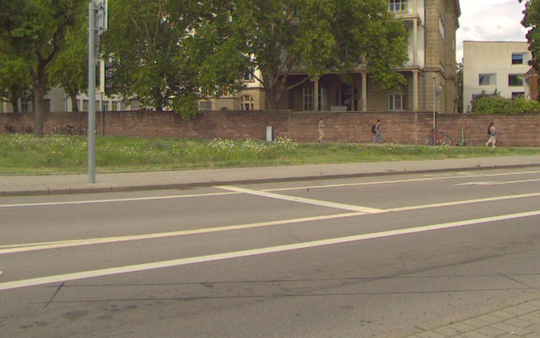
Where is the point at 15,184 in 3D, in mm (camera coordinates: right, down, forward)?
(-6146, 366, 13158)

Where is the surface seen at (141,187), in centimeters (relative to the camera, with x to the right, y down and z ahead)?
(-317, 43, 1363)

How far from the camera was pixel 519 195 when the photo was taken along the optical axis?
487 inches

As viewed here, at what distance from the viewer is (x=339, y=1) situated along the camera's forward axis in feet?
129

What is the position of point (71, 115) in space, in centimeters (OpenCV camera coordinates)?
(-1930, -490, 5291)

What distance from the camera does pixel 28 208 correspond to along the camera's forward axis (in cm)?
1011

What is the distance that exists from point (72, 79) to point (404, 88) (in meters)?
32.2

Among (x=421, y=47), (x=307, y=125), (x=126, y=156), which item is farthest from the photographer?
(x=421, y=47)

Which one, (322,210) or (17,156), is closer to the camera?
(322,210)

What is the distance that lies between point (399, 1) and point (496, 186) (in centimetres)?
3809

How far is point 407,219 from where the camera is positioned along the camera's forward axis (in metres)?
9.24

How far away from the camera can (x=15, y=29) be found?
2723 cm

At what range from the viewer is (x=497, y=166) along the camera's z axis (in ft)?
70.6

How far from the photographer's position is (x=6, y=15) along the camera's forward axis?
90.7 feet

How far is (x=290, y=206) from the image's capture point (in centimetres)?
1078

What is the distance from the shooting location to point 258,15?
41.7 metres

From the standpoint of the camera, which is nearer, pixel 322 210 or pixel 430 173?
pixel 322 210

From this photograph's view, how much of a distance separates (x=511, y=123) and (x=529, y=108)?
2019 mm

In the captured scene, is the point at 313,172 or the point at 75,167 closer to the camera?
the point at 75,167

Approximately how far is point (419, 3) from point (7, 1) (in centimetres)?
3680

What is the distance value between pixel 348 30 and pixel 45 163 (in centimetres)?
3308

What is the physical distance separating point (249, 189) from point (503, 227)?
6.37 m

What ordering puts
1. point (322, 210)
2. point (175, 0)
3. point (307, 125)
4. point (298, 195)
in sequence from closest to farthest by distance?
point (322, 210), point (298, 195), point (307, 125), point (175, 0)
